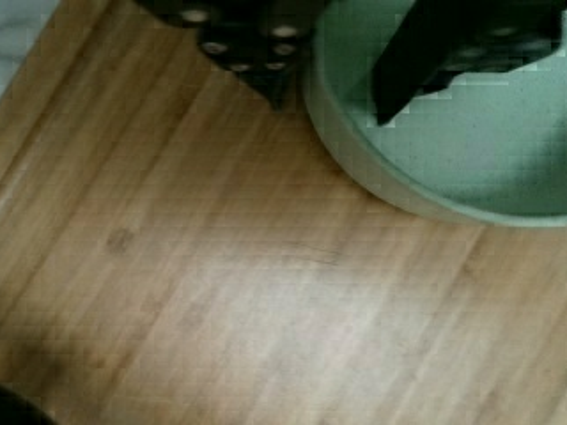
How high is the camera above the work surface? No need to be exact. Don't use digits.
Nineteen centimetres
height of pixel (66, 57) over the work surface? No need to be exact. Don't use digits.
Zero centimetres
